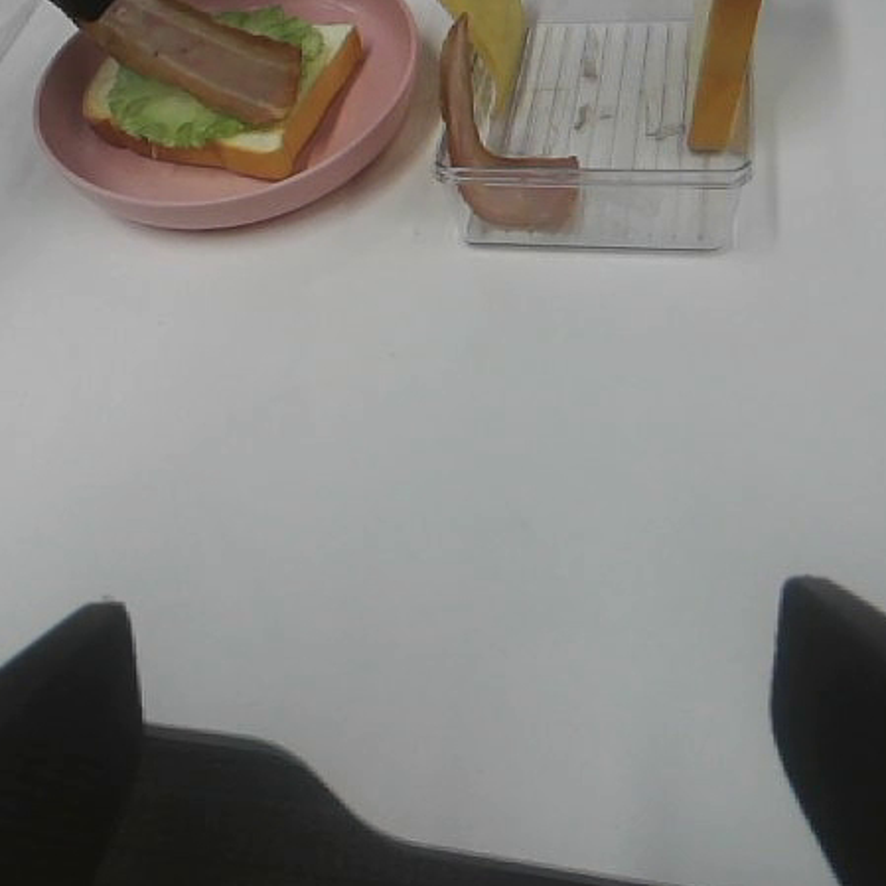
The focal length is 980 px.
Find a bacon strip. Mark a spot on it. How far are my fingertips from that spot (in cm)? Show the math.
Where the fingertips would meet: pixel (444, 659), depth ≈ 12.0 cm
Bacon strip: pixel (247, 73), depth ≈ 50.1 cm
Ahead = object depth - fingertip depth = 50.1 - 12.0 = 38.1 cm
Right of the fingertips ≈ -9.9 cm
Down from the fingertips ≈ -19.7 cm
Straight-line distance = sqrt(ahead^2 + right^2 + down^2) = sqrt(38.1^2 + (-9.9)^2 + (-19.7)^2) = 44.0 cm
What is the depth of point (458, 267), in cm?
45.3
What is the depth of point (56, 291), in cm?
47.8
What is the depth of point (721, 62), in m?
0.430
